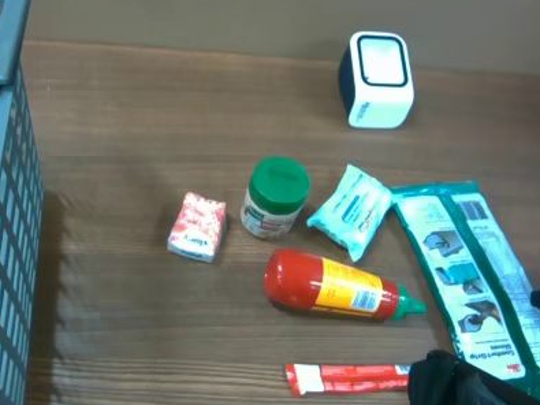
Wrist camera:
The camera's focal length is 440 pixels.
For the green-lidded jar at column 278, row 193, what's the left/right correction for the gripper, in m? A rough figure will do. right 0.07 m
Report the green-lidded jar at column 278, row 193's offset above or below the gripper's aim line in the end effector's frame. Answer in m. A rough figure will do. down 0.12 m
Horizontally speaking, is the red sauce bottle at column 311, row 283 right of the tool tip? yes
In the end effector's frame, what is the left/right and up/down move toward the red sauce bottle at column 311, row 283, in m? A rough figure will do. right 0.10 m and down 0.19 m
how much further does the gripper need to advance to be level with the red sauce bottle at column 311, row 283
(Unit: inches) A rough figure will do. 12 in
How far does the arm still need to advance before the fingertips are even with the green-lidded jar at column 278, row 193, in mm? 375 mm
